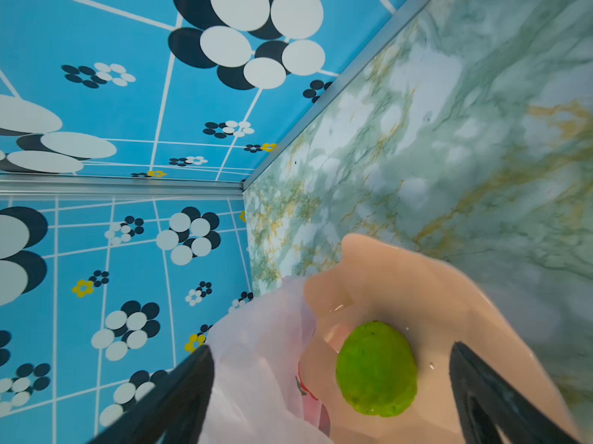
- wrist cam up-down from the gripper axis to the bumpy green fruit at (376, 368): 10.9 cm down
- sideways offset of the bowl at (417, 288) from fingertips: 7.5 cm right
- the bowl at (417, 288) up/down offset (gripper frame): 5.7 cm down
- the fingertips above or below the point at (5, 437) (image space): Above
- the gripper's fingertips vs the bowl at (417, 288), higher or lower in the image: Lower
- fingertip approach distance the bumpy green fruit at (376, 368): 6.7 cm
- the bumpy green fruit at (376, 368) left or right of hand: Right
